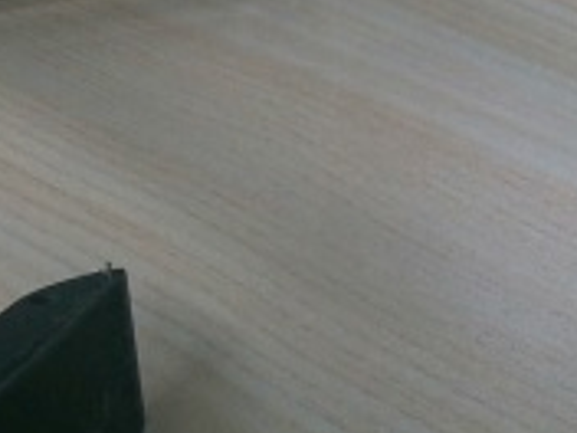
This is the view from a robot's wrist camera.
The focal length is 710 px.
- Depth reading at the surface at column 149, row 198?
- Depth: 118mm.
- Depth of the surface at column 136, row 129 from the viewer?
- Roughly 126mm.
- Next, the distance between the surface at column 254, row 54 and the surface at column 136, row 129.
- It's about 24mm.
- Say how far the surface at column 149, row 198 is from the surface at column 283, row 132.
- Around 24mm.
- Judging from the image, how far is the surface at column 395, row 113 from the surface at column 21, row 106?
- Close to 64mm.
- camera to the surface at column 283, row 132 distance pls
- Approximately 121mm.
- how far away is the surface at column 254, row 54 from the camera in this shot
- That's 131mm.
